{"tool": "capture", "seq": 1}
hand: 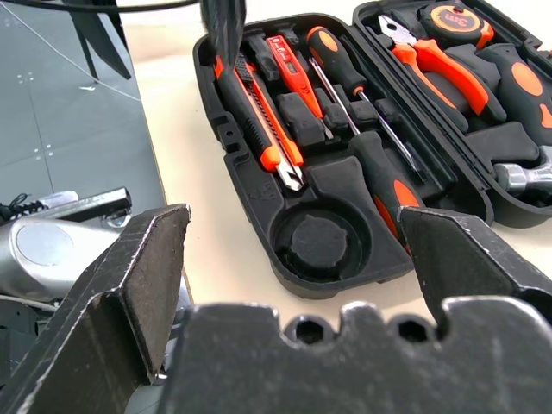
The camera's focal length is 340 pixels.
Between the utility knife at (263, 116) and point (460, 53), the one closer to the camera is the utility knife at (263, 116).
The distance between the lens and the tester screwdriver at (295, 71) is 28cm.
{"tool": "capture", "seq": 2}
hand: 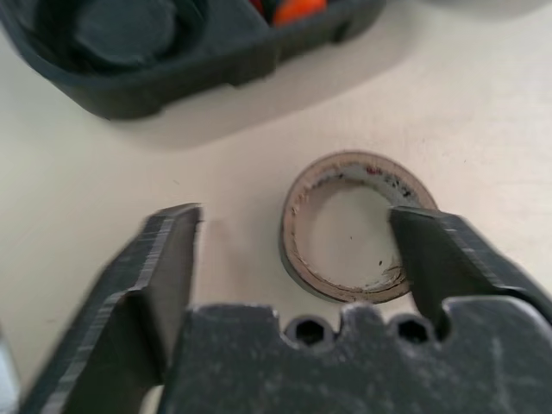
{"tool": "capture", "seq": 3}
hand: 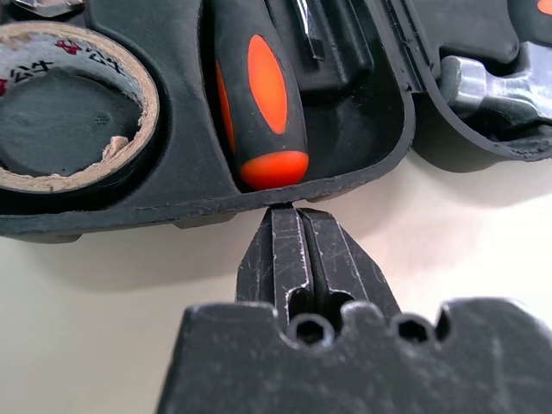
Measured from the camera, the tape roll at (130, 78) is 10cm away.
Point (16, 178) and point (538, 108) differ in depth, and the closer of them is point (16, 178).
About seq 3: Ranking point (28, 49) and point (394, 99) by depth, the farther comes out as point (394, 99).
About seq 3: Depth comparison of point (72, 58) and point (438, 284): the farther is point (438, 284).
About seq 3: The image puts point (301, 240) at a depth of 8cm.
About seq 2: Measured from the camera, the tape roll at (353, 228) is 12cm away.
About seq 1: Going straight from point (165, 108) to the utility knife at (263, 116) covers 9cm.
